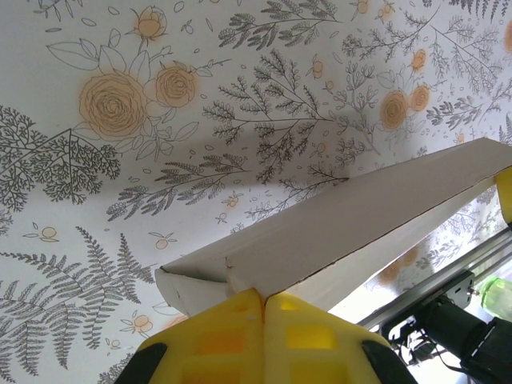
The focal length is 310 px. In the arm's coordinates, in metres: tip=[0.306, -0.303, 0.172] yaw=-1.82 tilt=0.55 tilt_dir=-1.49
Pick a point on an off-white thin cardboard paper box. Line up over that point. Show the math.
Off-white thin cardboard paper box: pixel (317, 250)
Where the gripper would land: (237, 278)
Gap right in the picture ≈ 0.034 m
Gap up in the picture ≈ 0.003 m
Picture right, in the arm's axes = (cos(yaw), sin(yaw)) = (cos(-1.82), sin(-1.82)) = (-0.247, -0.969)
Picture up, in the arm's axes = (-sin(yaw), cos(yaw)) = (0.969, -0.247)
Move = gap right × picture right + gap up × picture up = 0.034 × (-0.247, -0.969) + 0.003 × (0.969, -0.247) = (-0.005, -0.034) m
New position = tip + move = (0.306, -0.303) + (-0.005, -0.034) = (0.301, -0.337) m
Length of the move = √((-0.005)² + (-0.034)²) = 0.034 m
Lined up before moving (within 0.02 m)? 0.034 ≥ 0.02, so no
